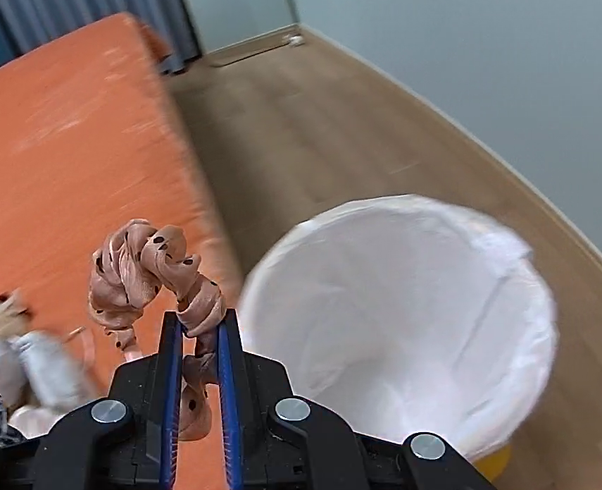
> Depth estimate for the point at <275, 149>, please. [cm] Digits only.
137.1
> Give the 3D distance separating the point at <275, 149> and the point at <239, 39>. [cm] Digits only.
91.2
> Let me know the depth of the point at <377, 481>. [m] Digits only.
0.074
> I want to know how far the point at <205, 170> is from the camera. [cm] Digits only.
134.5
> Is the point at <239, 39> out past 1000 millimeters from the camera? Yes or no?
yes
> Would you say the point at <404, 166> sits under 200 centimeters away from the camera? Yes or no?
yes
